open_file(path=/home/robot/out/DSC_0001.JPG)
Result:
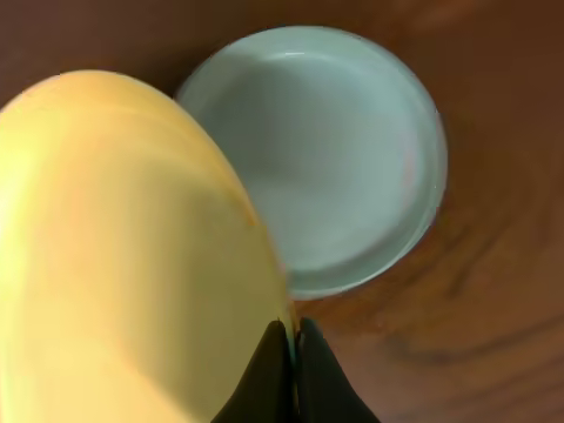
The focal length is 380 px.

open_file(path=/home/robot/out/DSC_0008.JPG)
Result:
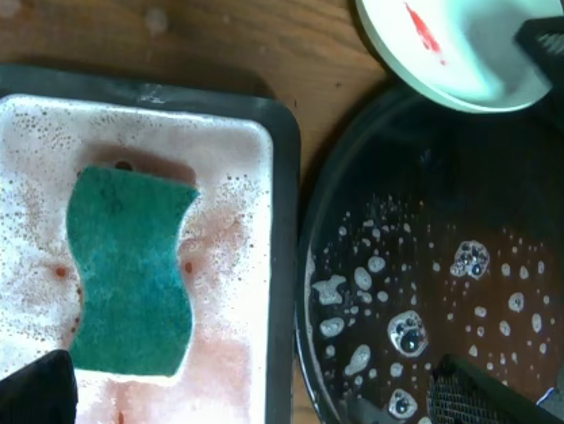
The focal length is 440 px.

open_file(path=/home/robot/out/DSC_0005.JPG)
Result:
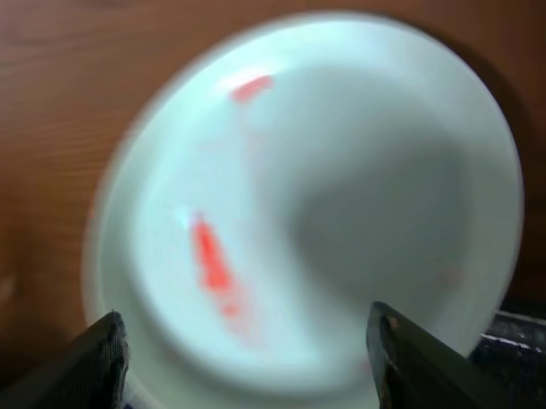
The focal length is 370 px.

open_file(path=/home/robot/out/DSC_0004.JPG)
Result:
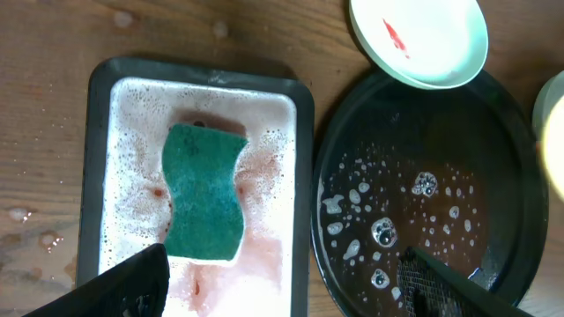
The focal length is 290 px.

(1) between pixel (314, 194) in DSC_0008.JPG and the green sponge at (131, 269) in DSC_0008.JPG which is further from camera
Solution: Pixel (314, 194) in DSC_0008.JPG
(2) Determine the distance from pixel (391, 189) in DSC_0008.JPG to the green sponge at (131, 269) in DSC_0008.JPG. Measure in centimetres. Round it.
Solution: 20 cm
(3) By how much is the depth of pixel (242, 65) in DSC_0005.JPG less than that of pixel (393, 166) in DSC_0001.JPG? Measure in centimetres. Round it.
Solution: 7 cm
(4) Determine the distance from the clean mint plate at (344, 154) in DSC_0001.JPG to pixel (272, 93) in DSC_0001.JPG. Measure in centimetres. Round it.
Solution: 7 cm
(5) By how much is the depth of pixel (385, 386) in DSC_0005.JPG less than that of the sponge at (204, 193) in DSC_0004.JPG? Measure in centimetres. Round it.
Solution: 16 cm
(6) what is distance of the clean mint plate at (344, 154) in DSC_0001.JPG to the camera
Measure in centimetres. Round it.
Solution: 27 cm
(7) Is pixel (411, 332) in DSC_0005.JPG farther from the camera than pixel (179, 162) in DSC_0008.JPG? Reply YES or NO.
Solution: NO
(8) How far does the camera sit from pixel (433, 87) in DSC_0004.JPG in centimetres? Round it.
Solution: 31 cm
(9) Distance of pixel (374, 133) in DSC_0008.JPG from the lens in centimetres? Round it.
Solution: 33 cm
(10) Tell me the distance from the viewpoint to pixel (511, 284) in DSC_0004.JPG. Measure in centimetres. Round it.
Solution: 39 cm
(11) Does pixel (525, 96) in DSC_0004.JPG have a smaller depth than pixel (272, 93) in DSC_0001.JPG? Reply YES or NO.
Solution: NO
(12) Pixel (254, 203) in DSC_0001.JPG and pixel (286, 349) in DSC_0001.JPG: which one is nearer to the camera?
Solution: Pixel (286, 349) in DSC_0001.JPG
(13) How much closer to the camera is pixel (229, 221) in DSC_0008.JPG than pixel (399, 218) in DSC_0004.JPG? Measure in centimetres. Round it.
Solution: 5 cm
